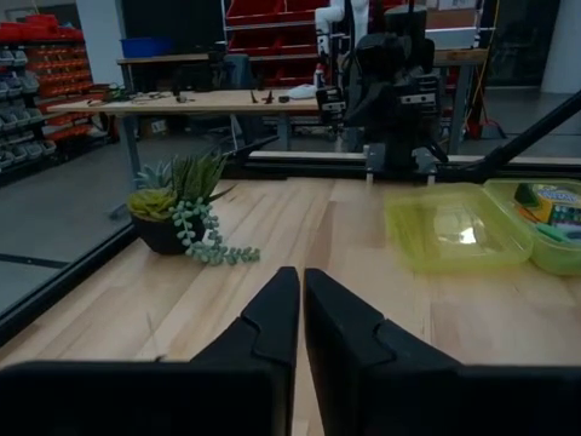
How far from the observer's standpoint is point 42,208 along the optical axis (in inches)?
127.63

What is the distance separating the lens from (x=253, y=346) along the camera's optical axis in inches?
2.49

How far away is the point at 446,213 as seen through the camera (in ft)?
1.95

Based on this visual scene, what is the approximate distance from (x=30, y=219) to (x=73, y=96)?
2.10 m

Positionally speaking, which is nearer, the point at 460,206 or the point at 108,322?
the point at 108,322

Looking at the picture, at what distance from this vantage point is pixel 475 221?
562 millimetres

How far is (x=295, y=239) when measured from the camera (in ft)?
1.77

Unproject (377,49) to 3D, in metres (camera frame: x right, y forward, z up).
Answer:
(0.116, 0.535, 0.227)

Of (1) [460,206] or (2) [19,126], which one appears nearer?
(1) [460,206]

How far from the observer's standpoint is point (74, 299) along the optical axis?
0.42m

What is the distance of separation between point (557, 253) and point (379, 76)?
314 millimetres

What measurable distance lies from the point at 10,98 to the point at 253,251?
469.7cm

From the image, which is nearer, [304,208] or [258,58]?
[304,208]

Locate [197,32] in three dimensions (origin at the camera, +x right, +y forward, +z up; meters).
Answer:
(-1.011, 4.216, 2.018)

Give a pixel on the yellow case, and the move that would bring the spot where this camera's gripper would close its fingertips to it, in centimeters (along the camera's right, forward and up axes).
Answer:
(460, 247), offset (20.7, 38.8, -1.7)

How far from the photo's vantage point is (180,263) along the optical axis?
19.01 inches

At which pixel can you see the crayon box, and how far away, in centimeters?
[564, 207], 52.6 centimeters

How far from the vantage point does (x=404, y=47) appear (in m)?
0.57

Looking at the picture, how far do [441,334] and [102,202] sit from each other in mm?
3460
